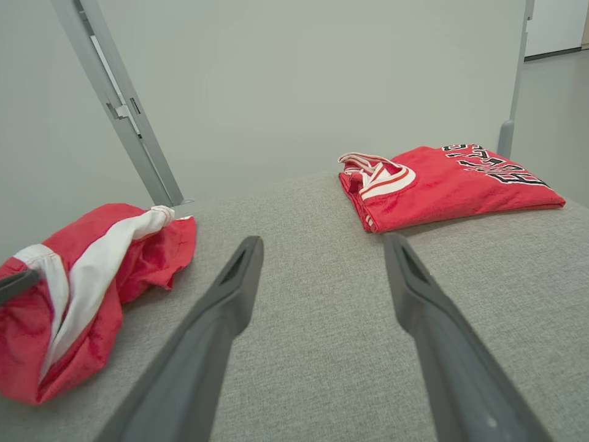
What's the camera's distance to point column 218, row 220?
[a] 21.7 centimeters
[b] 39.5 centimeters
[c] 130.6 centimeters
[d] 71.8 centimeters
b

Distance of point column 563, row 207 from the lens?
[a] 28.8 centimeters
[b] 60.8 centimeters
a

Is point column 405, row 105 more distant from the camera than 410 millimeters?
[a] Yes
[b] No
a

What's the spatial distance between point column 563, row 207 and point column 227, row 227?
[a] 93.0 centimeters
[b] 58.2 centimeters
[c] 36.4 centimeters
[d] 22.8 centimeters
c

